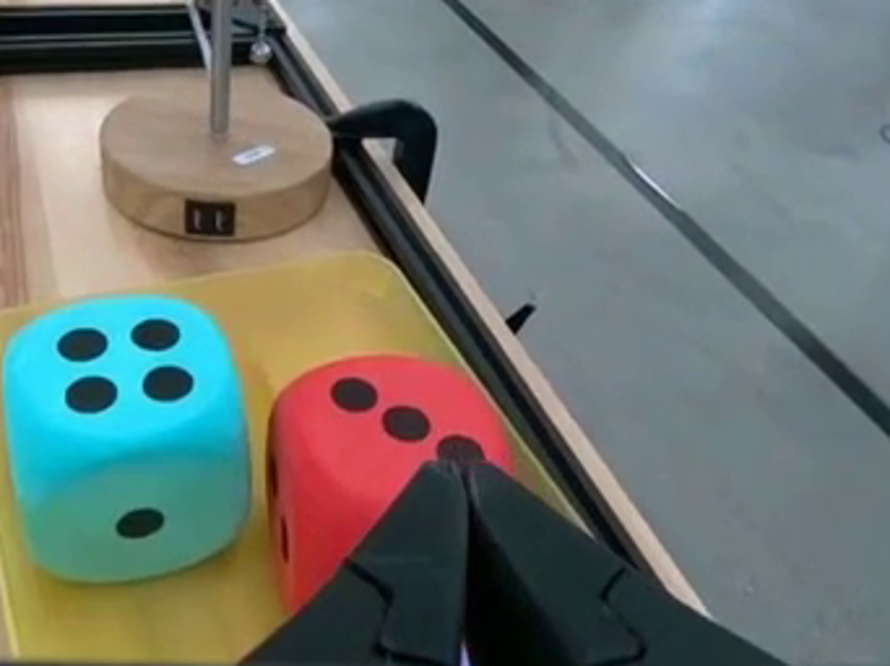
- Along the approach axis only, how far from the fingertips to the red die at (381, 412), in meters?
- It's 0.176 m.
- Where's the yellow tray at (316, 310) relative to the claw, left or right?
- That's left.
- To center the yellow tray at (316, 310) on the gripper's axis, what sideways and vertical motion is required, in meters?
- It's 0.047 m left and 0.087 m down.
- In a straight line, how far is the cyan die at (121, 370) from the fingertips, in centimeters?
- It measures 21.2 cm.
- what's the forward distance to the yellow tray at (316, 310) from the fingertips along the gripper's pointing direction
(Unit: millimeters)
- Still 341 mm.
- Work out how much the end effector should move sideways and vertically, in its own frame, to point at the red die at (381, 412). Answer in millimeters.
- It's 11 mm left and 71 mm down.
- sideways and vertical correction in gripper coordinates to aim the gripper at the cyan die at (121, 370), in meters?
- Move 0.102 m left and 0.056 m down.
